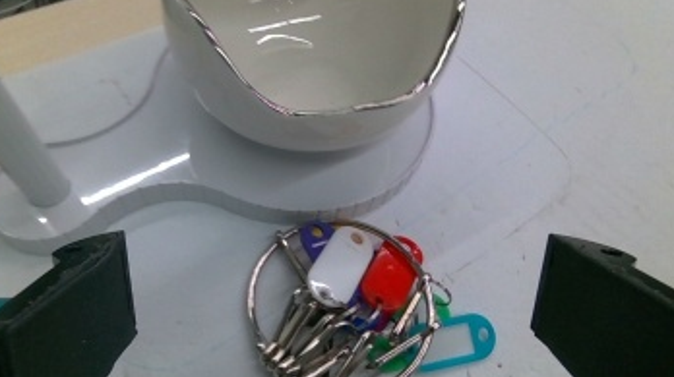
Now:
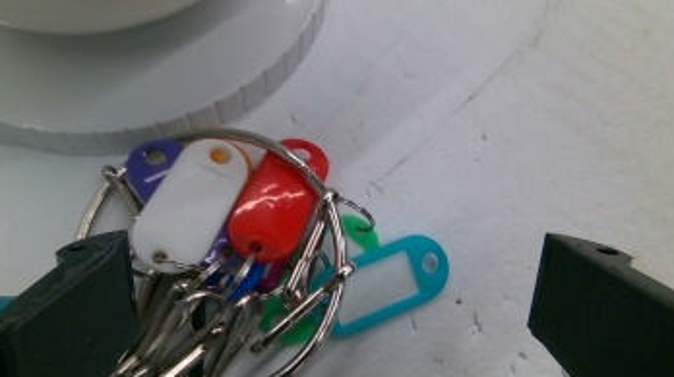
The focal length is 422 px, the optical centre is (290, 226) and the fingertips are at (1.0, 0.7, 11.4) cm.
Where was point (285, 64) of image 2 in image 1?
[399, 187]
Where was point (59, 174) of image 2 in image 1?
[241, 230]
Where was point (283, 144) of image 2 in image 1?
[396, 238]
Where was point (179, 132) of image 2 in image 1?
[325, 218]
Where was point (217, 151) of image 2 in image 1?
[355, 235]
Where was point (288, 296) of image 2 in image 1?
[393, 337]
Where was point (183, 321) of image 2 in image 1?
[325, 340]
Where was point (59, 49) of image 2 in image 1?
[260, 152]
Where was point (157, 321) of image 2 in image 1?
[311, 335]
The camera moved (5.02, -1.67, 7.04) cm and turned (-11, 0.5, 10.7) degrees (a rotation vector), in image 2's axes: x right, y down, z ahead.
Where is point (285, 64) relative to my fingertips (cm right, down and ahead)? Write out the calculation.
Match in image 1: (399, 187)
Lens distortion: small
Corrected for the turn = (399, 187) rotated by (11, -0.5, -10.7) degrees = (382, 83)
Shift in x = 382 - 285 = 97 px
Pixels from centre = 382 - 290 = 92 px
Depth = (focal length * move right - pixels from centre * move ahead) / shift = (422 * 5.02 - 92 * 7.04) / 97 = (2118.44 - 647.68) / 97 = 1470.76 / 97 = 15.2 cm
Right of the camera = (x - centre x) * depth / focal length = (285 - 290) * 15.2 / 422 = -0.2 cm
Down from the camera = (y - centre y) * depth / focal length = (64 - 226) * 15.2 / 422 = -5.8 cm
From the fingertips = (right, down, depth) - fingertips = (-0.2, -5.8, 15.2) - (1.0, 0.7, 11.4) = (-1.2, -6.5, 3.8) cm
Between the fingers? no
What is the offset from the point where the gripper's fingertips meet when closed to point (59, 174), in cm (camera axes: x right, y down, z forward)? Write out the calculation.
Match in image 1: (241, 230)
Lens distortion: small
Corrected for the turn = (241, 230) rotated by (11, -0.5, -10.7) degrees = (231, 158)
Shift in x = 231 - 59 = 172 px
Pixels from centre = 231 - 290 = -59 px
Depth = (focal length * move right - pixels from centre * move ahead) / shift = (422 * 5.02 - (-59) * 7.04) / 172 = (2118.44 - (-415.36)) / 172 = 2533.8 / 172 = 14.7 cm
Right of the camera = (x - centre x) * depth / focal length = (59 - 290) * 14.7 / 422 = -8.0 cm
Down from the camera = (y - centre y) * depth / focal length = (174 - 226) * 14.7 / 422 = -1.8 cm
From the fingertips = (right, down, depth) - fingertips = (-8.0, -1.8, 14.7) - (1.0, 0.7, 11.4) = (-9.0, -2.5, 3.3) cm
Between the fingers? no
